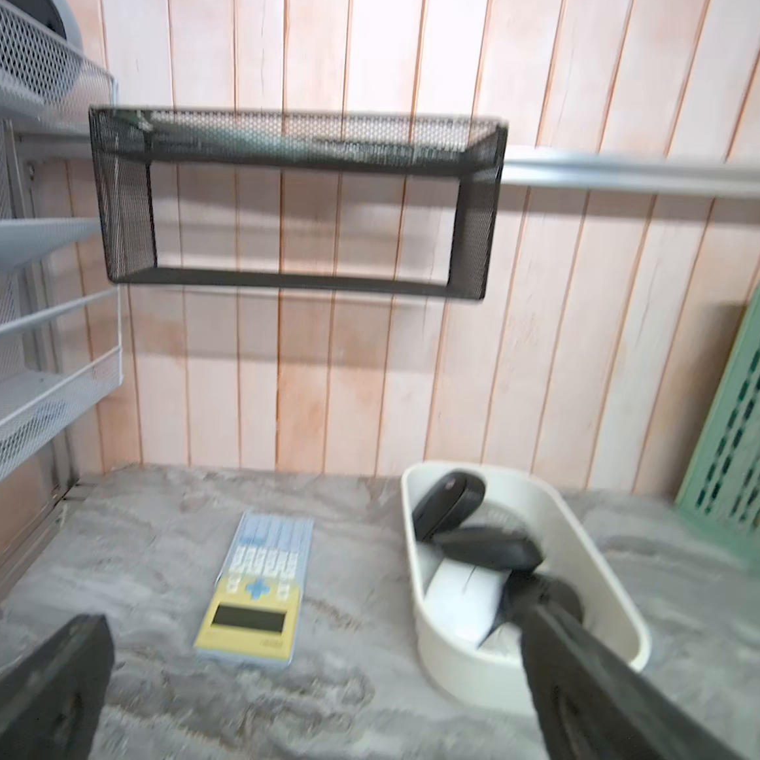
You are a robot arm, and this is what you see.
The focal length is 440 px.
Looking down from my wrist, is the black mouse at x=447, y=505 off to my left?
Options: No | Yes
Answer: No
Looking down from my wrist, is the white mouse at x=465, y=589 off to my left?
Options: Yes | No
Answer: No
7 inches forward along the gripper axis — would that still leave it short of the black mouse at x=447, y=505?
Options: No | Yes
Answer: Yes
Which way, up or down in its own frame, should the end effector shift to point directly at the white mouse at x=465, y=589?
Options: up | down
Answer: down
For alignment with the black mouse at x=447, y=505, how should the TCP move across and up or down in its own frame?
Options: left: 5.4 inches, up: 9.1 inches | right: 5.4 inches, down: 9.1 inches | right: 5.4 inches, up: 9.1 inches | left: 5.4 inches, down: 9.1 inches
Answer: right: 5.4 inches, down: 9.1 inches
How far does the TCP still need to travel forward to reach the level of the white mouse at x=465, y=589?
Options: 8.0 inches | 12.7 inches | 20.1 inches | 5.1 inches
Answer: 8.0 inches
